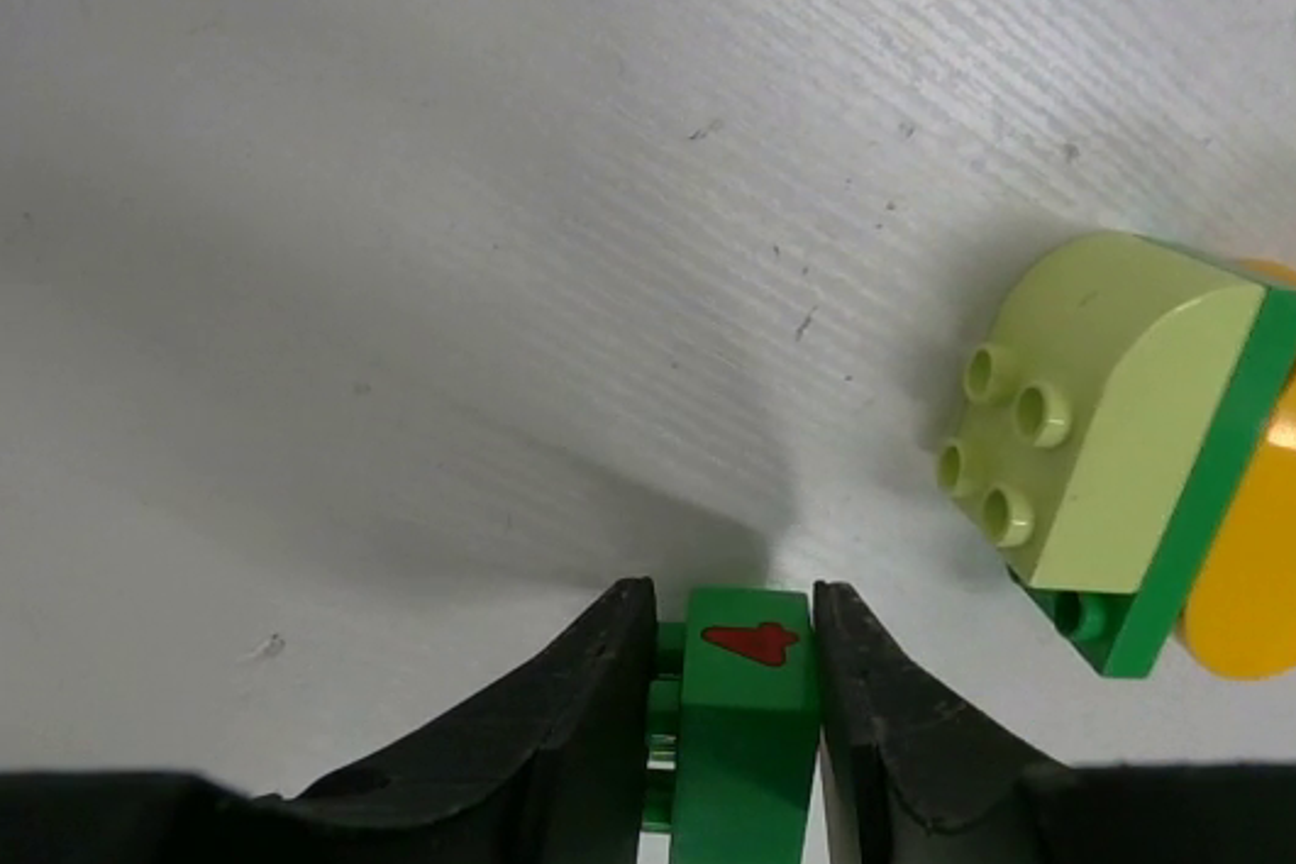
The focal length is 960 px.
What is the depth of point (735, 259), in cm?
13.5
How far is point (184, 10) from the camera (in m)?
0.106
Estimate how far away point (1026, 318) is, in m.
0.141
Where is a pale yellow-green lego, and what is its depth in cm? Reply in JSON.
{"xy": [1094, 386], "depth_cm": 12.5}
